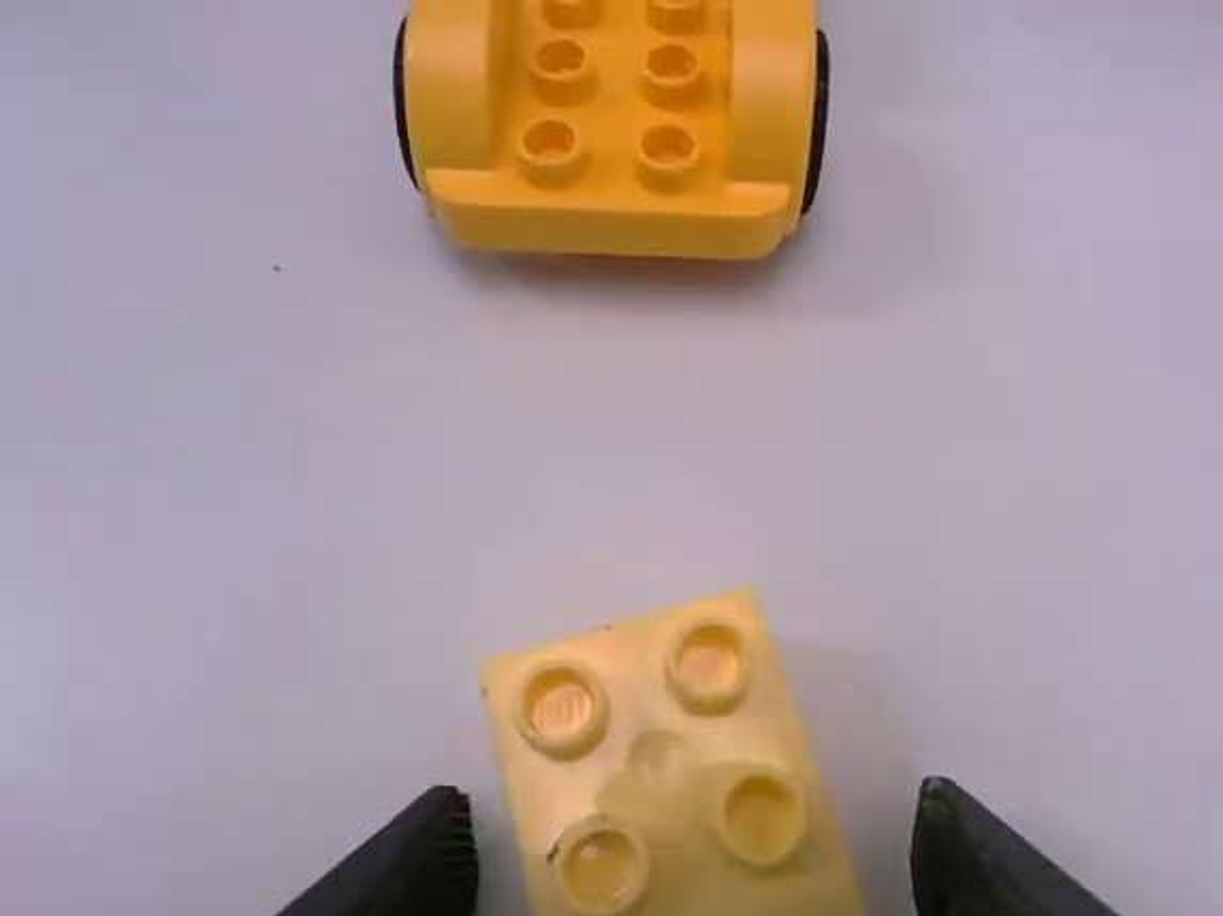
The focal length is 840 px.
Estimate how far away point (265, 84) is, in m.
0.15
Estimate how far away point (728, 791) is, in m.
0.08
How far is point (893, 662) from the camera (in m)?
0.11
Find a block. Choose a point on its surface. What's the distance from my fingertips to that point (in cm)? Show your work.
Where the fingertips would meet: at (691, 829), depth ≈ 9.5 cm
Block: at (694, 887), depth ≈ 8.1 cm
Ahead = object depth - fingertip depth = 8.1 - 9.5 = -1.4 cm
Right of the fingertips ≈ 0.0 cm
Down from the fingertips ≈ 0.0 cm
Straight-line distance = √(ahead² + right² + down²) = √((-1.4)² + 0.0² + 0.0²) = 1.4 cm
